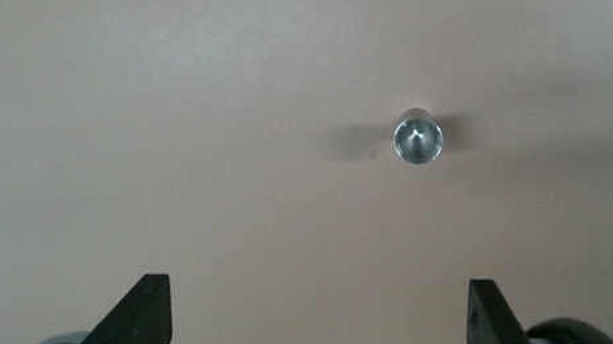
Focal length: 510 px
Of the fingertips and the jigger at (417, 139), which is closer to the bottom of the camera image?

the fingertips

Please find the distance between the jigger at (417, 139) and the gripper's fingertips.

36cm

